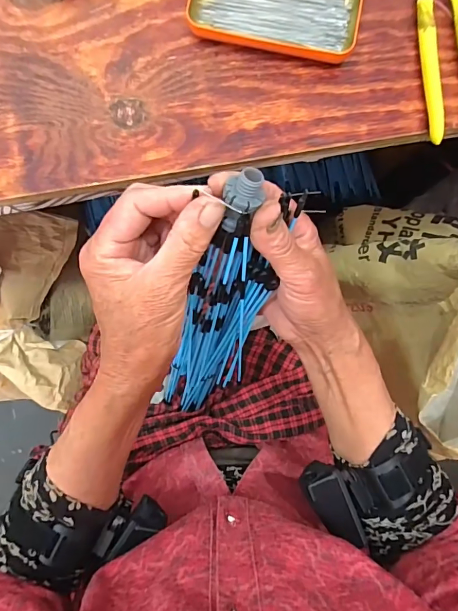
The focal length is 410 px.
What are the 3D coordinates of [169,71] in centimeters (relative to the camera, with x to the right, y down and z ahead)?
(-5.2, -20.5, 35.5)

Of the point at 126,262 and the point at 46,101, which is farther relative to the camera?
the point at 46,101

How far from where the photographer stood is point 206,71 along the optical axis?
35.6cm

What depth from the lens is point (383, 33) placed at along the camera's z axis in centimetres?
36.6

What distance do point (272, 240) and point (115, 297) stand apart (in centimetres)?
10.0

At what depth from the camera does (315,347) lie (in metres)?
0.312

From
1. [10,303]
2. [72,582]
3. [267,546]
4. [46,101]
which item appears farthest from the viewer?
[10,303]

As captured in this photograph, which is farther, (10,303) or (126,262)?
(10,303)

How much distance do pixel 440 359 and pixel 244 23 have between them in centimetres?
39.0

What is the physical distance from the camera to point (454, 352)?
1.425 feet

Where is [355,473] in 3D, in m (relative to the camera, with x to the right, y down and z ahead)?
(0.103, 0.137, 0.332)

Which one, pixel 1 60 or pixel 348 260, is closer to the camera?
pixel 1 60

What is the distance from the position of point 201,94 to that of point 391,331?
1.999 feet

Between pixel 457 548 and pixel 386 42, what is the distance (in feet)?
1.379

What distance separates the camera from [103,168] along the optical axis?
0.343m

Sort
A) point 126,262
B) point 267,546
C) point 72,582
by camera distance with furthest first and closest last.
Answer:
point 72,582
point 267,546
point 126,262

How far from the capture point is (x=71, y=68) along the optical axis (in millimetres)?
352

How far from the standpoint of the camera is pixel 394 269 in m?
0.658

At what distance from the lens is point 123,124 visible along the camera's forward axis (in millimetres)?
347

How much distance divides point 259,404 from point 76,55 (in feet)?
1.306

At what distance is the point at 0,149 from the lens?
34.2cm

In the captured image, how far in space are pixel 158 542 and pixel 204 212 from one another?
0.784 ft

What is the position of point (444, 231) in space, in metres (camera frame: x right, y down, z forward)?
(0.391, -0.135, 0.731)
